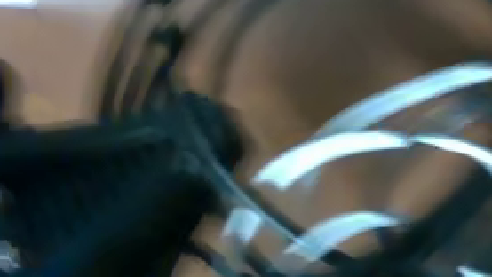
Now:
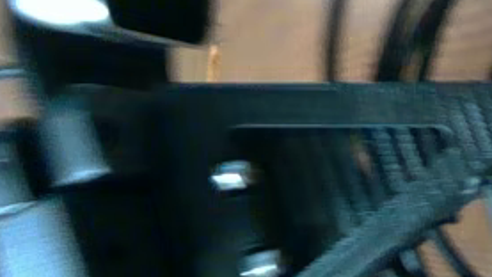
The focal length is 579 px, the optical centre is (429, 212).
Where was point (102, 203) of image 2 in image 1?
moved
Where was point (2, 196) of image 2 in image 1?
out of view
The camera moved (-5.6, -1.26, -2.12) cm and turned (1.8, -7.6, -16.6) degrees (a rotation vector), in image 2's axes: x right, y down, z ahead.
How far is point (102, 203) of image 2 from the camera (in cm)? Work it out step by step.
In image 1: it moved, so can't triangulate
Depth by eye ≈ 11.6 cm
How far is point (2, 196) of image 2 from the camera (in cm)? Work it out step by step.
In image 1: out of view, so can't triangulate
Depth by eye ≈ 10.9 cm
